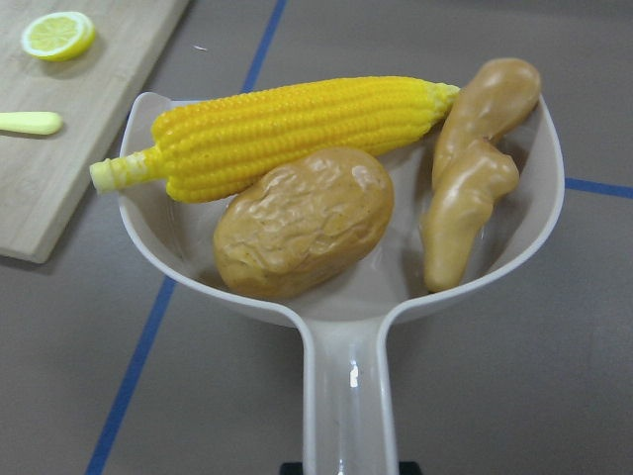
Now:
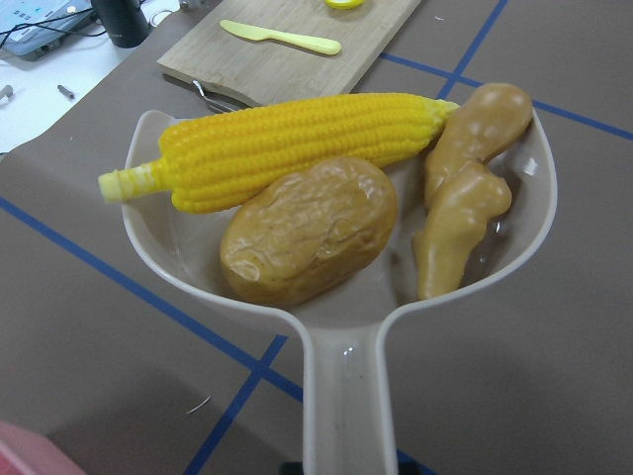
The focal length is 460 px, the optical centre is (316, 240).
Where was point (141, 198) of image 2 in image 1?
moved
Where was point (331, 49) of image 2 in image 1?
[48, 127]
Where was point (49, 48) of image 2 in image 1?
out of view
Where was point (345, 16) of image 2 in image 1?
[68, 70]
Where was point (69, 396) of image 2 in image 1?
out of view
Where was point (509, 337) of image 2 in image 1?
out of view
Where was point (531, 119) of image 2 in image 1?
moved
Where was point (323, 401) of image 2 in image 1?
moved
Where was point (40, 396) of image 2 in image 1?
out of view
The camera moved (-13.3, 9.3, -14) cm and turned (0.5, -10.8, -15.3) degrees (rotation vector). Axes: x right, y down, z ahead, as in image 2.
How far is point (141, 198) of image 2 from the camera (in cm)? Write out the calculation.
In image 1: it moved, so can't triangulate
Estimated depth ≈ 18.9 cm
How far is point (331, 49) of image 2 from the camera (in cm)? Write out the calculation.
In image 1: (48, 127)
Lens distortion: small
Corrected for the turn = (48, 127) rotated by (-0.5, 10.8, 15.3) degrees = (188, 89)
Disparity in x = 188 - 331 = -143 px
Pixels from centre = 188 - 316 = -128 px
Depth = (focal length * move right - pixels from centre * move ahead) / disparity = (460 * (-13.3) - (-128) * (-14)) / (-143) = (-6118 - 1792) / (-143) = -7910 / (-143) = 55.3 cm
